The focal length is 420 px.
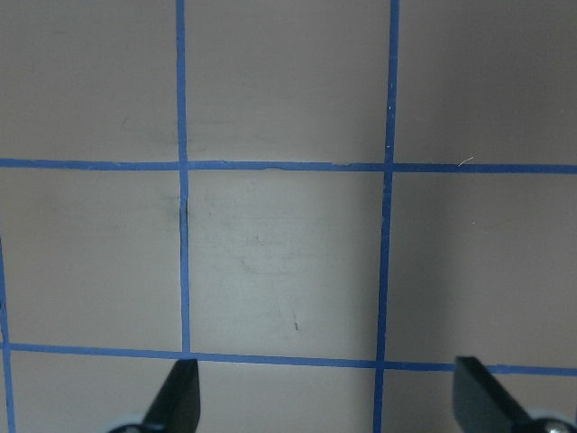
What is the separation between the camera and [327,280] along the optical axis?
1.643ft

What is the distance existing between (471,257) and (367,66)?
0.25 meters

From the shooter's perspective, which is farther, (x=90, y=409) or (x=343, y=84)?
(x=90, y=409)

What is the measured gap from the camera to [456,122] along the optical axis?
46.9 centimetres

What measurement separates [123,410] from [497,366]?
0.47m

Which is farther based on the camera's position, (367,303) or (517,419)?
(367,303)

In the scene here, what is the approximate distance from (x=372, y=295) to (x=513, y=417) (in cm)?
39.3

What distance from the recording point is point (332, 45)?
468 mm

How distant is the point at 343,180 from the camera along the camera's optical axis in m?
0.48

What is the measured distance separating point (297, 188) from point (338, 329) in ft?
0.59

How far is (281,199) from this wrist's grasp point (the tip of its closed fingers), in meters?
0.34

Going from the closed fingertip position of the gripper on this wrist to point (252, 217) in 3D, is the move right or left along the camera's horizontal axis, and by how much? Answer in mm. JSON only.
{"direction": "left", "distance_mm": 59}

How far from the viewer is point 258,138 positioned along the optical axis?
487 millimetres

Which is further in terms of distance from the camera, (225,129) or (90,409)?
(90,409)

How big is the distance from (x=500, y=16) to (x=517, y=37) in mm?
29

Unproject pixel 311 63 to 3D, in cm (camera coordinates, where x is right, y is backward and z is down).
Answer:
(2.2, -47.2, -17.2)

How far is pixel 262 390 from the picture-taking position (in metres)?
0.52

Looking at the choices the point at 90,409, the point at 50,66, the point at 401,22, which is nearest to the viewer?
the point at 401,22

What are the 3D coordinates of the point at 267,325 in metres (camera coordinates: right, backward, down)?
(-0.031, -0.513, 0.134)

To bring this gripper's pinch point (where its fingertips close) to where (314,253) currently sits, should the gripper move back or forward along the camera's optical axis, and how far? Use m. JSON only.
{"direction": "forward", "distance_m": 0.338}

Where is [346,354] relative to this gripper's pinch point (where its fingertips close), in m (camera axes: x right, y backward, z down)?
(0.054, -0.349, 0.112)

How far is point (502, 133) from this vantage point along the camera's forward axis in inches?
18.37

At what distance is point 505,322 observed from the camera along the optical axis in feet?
1.61

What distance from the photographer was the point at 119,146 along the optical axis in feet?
1.64

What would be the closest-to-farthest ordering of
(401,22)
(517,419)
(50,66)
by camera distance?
1. (517,419)
2. (401,22)
3. (50,66)

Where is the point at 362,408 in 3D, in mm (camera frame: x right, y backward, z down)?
(87, -516, 238)

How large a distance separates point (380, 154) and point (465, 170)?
0.10 meters
